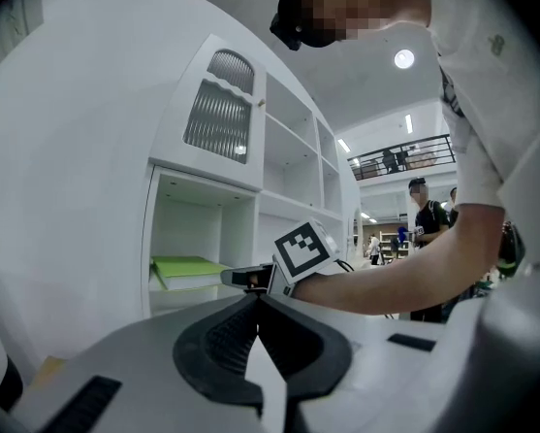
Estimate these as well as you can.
How much distance separates the camera from the point at (169, 300)?
a: 41cm
b: 21cm
a
Find which of the point at (145, 239) and the point at (206, 168) lies farther from the camera.
a: the point at (145, 239)
b: the point at (206, 168)
b
I want the one farther from the camera, the point at (207, 142) or the point at (327, 292).
a: the point at (207, 142)
b: the point at (327, 292)
a
Which is the closer of the two, the point at (188, 215) or the point at (311, 230)?
a: the point at (188, 215)
b: the point at (311, 230)
b
